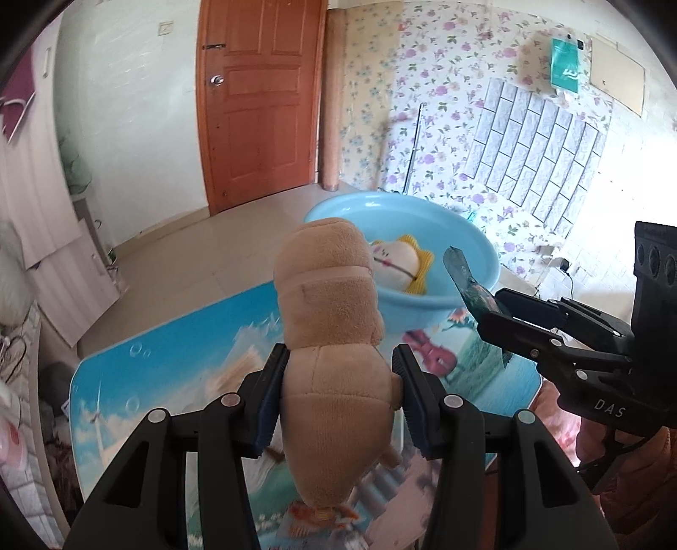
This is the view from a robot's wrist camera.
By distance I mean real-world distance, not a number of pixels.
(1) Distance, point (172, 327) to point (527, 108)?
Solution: roughly 147.4 cm
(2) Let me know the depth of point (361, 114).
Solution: roughly 147.9 cm
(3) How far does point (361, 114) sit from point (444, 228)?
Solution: roughly 151.5 cm
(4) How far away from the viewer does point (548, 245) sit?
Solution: roughly 100.3 cm
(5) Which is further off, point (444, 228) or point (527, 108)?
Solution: point (527, 108)
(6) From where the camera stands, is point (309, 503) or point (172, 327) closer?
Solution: point (309, 503)
